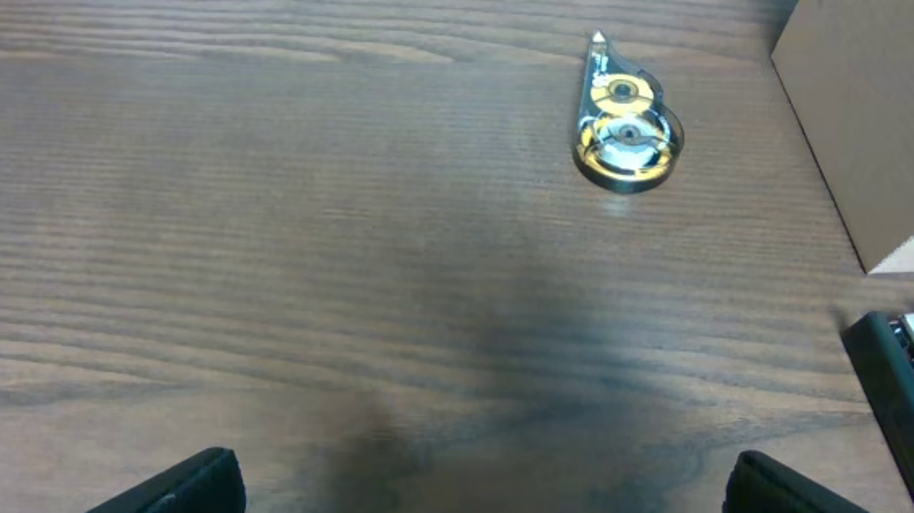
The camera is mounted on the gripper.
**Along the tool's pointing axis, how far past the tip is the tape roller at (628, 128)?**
Approximately 6.6 inches.

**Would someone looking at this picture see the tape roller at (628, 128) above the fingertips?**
Yes.

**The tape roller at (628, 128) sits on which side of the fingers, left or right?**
Going by the photo, right.

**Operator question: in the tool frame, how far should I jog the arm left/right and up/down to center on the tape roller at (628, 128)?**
The gripper should go 2.6 inches to the right and 1.4 inches up.

